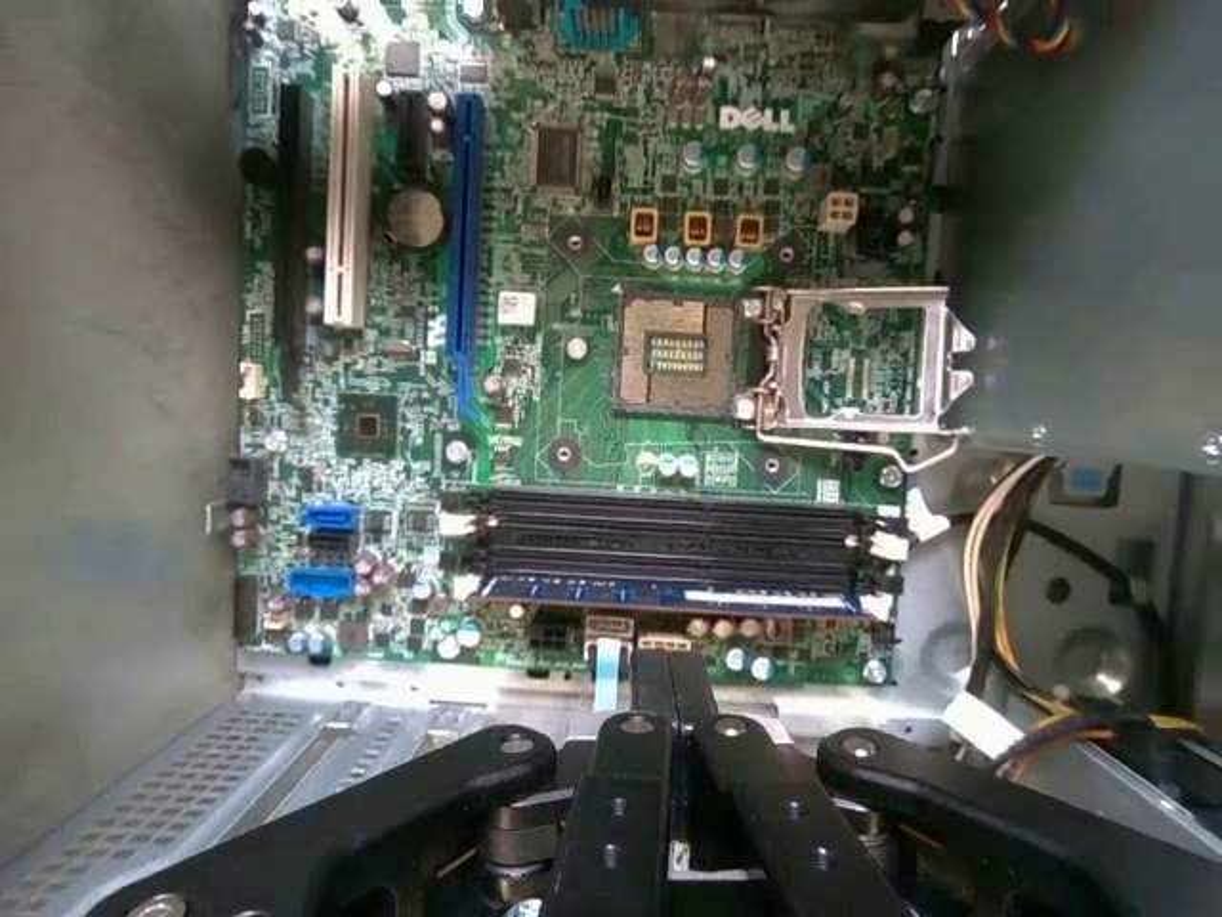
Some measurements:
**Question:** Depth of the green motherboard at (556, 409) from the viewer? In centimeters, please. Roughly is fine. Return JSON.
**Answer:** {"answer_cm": 27}

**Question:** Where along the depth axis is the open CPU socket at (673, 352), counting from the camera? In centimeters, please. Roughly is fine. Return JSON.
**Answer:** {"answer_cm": 27}

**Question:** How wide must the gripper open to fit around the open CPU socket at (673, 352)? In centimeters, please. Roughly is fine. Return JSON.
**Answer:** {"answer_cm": 4}

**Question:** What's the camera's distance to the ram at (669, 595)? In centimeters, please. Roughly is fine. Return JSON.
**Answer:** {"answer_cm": 26}

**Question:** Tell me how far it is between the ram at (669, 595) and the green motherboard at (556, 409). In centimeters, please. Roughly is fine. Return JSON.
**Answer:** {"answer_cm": 8}

